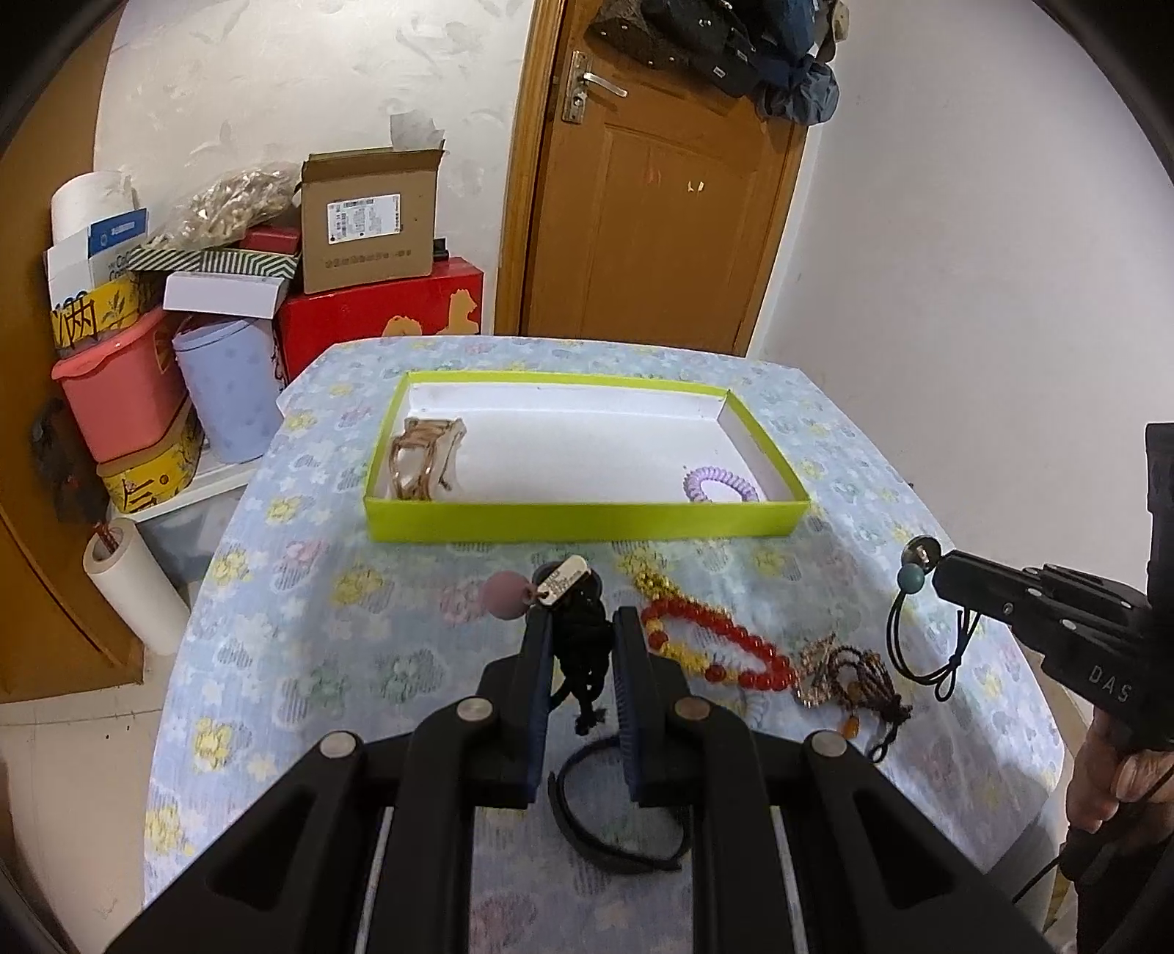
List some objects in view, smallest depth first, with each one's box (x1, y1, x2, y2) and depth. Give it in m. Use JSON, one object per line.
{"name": "brown braided bracelet", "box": [795, 633, 912, 763], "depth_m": 0.207}
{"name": "yellow-green box tray", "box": [364, 371, 810, 543], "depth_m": 0.230}
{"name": "purple spiral hair tie", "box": [684, 466, 759, 503], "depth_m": 0.312}
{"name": "red box", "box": [238, 225, 302, 255], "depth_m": 0.491}
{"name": "blue plastic bin", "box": [173, 316, 285, 463], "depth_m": 0.540}
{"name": "brown cardboard box", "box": [302, 148, 443, 294], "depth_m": 0.593}
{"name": "red box", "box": [277, 257, 484, 379], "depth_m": 0.773}

